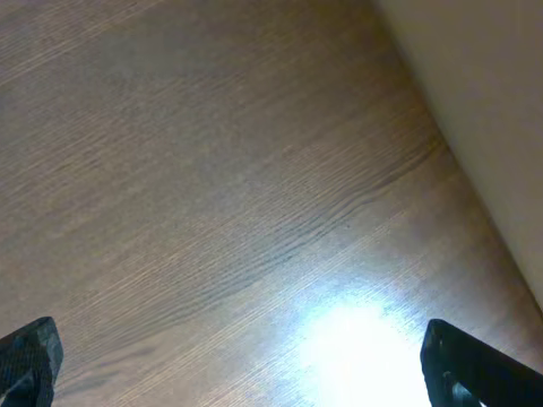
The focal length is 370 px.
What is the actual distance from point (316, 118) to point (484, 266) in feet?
0.81

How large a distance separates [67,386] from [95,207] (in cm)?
16.2

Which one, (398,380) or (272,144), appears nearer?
(272,144)

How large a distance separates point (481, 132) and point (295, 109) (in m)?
0.18

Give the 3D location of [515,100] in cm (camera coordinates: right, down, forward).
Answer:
(20.0, -8.5, 31.6)

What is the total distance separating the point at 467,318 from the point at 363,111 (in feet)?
0.82

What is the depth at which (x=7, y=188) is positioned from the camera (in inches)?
11.97

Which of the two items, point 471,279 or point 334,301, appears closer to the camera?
point 334,301

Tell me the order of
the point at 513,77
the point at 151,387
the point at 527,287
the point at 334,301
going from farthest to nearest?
the point at 527,287 > the point at 334,301 > the point at 151,387 > the point at 513,77

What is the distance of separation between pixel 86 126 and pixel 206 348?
0.774ft

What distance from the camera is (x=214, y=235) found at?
34.8 centimetres

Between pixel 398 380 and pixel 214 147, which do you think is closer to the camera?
pixel 214 147

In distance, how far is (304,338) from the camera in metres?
0.37

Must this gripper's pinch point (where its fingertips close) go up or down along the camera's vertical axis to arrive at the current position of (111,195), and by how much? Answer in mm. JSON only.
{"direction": "up", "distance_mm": 42}

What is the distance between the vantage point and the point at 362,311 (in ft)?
1.26

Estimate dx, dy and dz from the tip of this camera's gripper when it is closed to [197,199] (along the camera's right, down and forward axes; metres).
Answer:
(-0.063, -0.038, 0.250)

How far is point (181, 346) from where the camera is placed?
33.9cm

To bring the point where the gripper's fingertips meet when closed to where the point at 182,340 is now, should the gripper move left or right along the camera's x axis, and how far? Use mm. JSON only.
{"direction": "left", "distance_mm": 76}

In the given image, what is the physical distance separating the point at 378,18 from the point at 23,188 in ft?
1.28

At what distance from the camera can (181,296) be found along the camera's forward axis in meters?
0.34

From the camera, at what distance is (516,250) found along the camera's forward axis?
41.8 centimetres

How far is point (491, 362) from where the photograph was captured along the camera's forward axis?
7.5 cm

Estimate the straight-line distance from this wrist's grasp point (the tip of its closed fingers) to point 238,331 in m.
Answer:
0.27

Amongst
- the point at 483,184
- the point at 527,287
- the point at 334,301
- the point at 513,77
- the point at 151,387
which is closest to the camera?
the point at 513,77

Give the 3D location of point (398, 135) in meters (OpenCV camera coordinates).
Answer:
(0.133, -0.072, 0.397)

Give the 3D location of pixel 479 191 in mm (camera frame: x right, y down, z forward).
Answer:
(224, -13, 415)

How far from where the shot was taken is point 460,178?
0.41m
